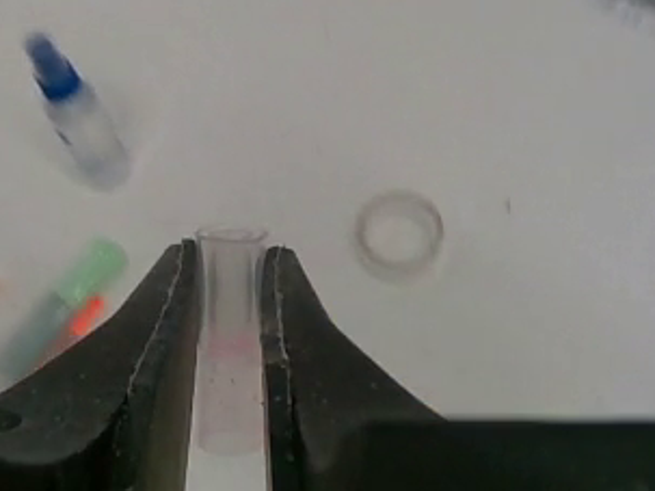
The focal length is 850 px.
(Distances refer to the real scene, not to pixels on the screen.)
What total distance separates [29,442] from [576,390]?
17.08 inches

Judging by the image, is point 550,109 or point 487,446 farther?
point 550,109

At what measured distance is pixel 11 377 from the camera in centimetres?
48.8

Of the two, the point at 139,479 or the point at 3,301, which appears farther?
the point at 3,301

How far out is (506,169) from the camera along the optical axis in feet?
1.74

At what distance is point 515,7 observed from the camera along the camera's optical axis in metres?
0.59

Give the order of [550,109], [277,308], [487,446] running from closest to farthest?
1. [487,446]
2. [277,308]
3. [550,109]

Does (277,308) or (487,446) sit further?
(277,308)

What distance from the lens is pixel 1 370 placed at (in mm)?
492

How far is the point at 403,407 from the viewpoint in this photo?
0.275 ft

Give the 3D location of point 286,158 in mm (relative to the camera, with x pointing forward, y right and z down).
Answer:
(547, -27, -56)

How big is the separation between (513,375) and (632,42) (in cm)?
24.9

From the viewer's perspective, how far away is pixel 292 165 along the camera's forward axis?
544 millimetres

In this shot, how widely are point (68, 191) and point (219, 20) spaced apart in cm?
16.8

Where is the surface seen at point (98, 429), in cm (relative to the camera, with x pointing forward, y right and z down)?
(7.3, -2.0, 1.6)

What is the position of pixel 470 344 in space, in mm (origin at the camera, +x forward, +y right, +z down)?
(483, 78, 54)

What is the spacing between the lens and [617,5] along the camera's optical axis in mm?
587

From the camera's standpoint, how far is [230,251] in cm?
14.0

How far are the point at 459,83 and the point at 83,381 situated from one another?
504 mm

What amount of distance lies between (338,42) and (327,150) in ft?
0.30

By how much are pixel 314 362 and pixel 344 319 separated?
1.315 feet

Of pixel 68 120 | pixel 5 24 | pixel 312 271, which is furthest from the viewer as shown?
pixel 5 24

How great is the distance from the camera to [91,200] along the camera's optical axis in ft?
1.78
